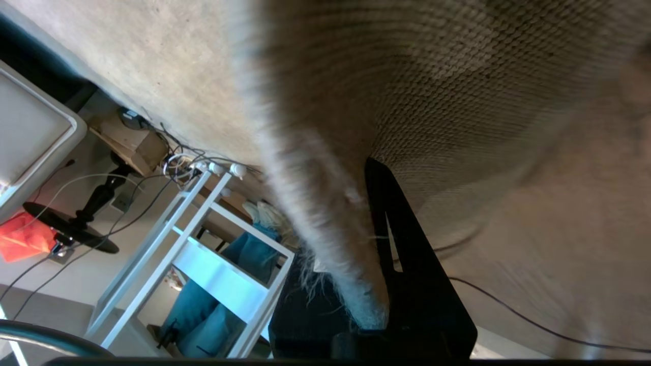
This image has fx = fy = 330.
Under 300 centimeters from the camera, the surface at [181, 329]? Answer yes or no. Yes
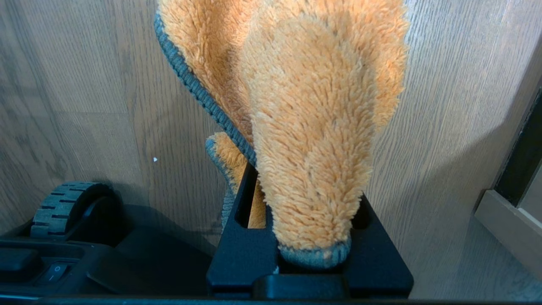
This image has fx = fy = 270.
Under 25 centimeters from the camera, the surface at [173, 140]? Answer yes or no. No
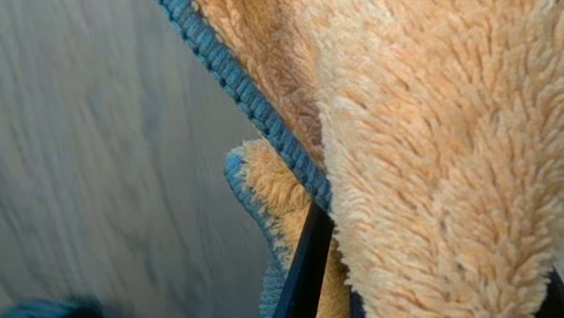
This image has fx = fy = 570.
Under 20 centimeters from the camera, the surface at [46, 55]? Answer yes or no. No
